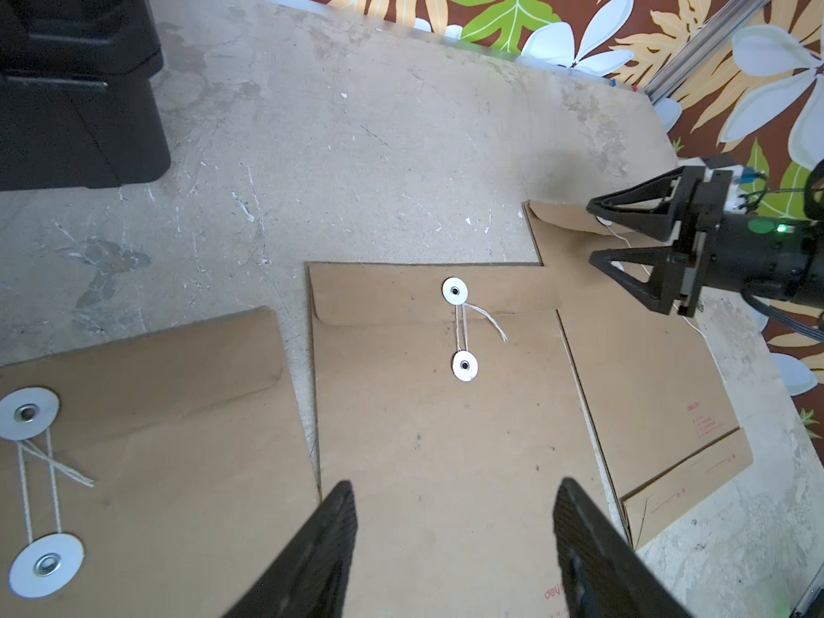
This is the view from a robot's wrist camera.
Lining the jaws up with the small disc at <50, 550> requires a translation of 20 cm left and 9 cm down.
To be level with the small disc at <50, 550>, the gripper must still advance 4 cm.
